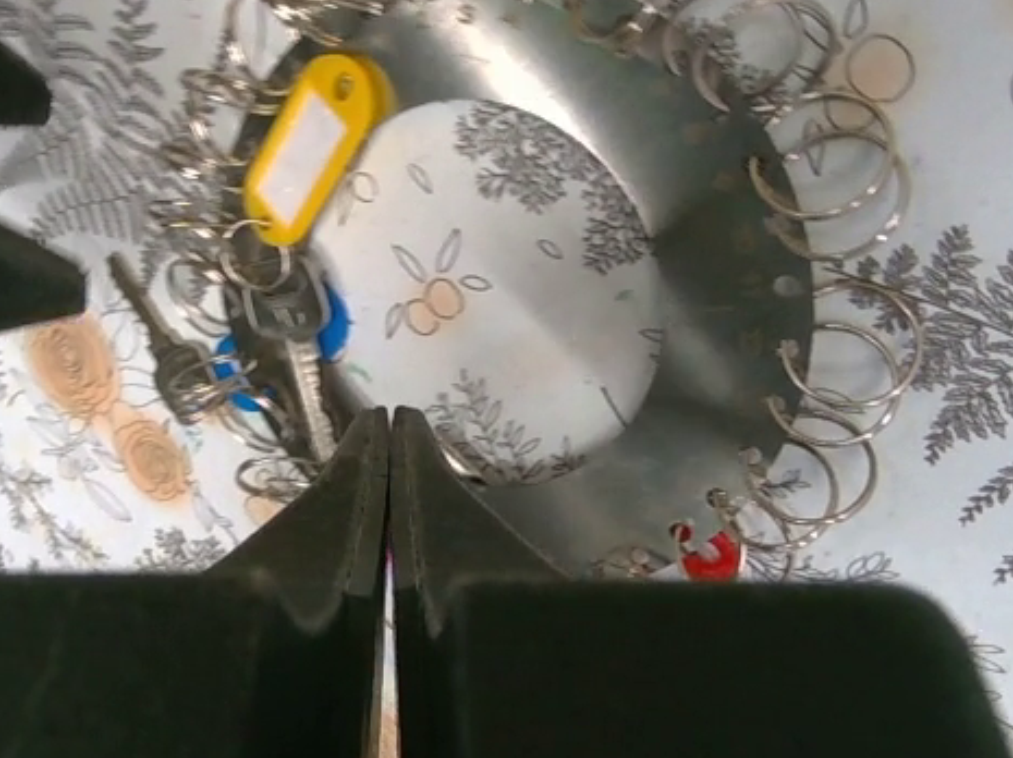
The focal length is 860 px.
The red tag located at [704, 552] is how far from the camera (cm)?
18.2 cm
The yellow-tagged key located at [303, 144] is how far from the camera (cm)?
19.6 cm
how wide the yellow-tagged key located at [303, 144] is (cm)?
2.2 cm
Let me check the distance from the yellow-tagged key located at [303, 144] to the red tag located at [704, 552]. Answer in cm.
12.6 cm
